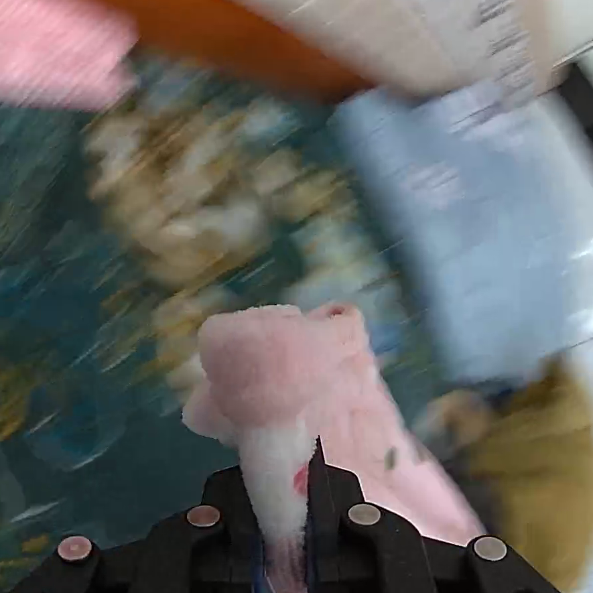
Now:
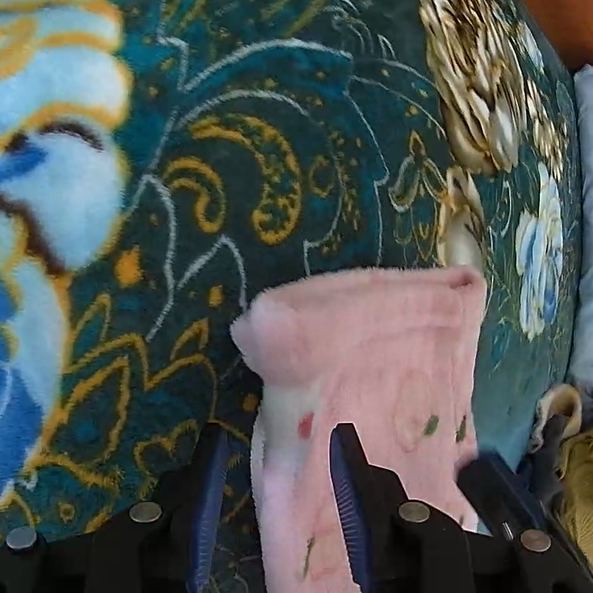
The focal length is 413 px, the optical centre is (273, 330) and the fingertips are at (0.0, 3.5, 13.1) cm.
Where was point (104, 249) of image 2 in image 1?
out of view
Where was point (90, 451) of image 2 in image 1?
out of view
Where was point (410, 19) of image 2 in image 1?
[81, 204]
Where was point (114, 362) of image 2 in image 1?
out of view
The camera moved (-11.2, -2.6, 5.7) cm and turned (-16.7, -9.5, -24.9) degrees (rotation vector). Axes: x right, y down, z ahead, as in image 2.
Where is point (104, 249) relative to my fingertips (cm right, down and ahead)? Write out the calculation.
Same point in image 1: out of view, so can't triangulate
Estimated depth ≈ 11.2 cm
Right of the camera ≈ -5.0 cm
Down from the camera ≈ -2.4 cm
From the fingertips = (right, down, depth) − fingertips = (-5.0, -2.4, 11.2) − (0.0, 3.5, 13.1) = (-5.0, -5.9, -1.9) cm
Would closing now pinch that exact spot? no
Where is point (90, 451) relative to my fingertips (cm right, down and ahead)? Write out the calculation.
Same point in image 1: out of view, so can't triangulate
Estimated depth ≈ 11.6 cm
Right of the camera ≈ -5.7 cm
Down from the camera ≈ 3.8 cm
From the fingertips = (right, down, depth) − fingertips = (-5.7, 3.8, 11.6) − (0.0, 3.5, 13.1) = (-5.7, 0.3, -1.5) cm
Would closing now pinch that exact spot? no
